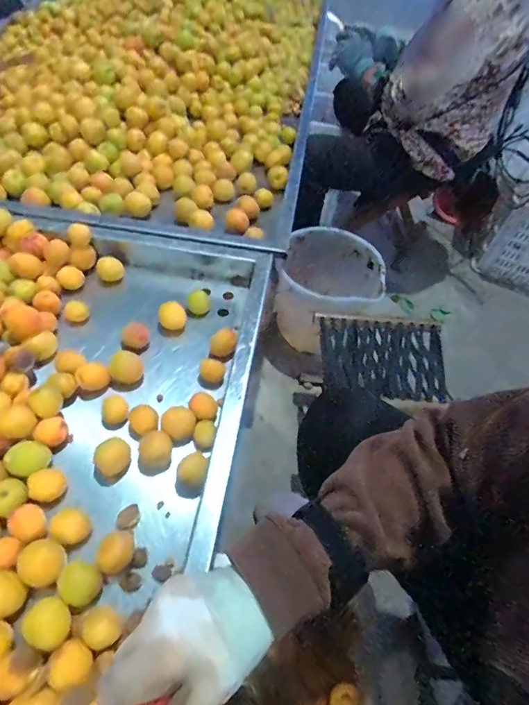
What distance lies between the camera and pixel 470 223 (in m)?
1.193

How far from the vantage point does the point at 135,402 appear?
1.765 ft

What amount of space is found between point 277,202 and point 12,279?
0.498 meters

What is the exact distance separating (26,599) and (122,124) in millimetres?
864

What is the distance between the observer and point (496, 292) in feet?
4.093

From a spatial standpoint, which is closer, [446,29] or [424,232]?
[446,29]

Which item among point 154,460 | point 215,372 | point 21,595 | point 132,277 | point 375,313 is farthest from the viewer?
point 375,313

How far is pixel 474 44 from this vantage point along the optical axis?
0.811m

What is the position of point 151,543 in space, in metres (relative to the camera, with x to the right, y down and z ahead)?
(-0.125, 0.212, 0.433)

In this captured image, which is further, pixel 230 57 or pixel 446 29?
pixel 230 57

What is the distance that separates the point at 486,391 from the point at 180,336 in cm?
91.0

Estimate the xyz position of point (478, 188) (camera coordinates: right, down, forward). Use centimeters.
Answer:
(57.1, -43.8, 104.4)

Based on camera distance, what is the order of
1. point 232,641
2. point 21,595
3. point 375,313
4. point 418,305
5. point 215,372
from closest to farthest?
1. point 232,641
2. point 21,595
3. point 215,372
4. point 375,313
5. point 418,305

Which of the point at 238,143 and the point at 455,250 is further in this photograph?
the point at 455,250

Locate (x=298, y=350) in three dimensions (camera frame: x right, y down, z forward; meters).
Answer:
(0.093, -0.007, 1.086)

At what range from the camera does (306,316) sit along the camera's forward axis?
0.965m

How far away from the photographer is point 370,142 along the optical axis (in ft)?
3.580

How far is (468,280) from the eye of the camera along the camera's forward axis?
127.5cm

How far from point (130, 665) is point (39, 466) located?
0.942 ft

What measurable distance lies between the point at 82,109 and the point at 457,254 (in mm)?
1127

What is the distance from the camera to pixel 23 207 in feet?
2.381

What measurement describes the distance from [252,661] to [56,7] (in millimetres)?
1730

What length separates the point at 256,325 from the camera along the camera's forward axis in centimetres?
56.5
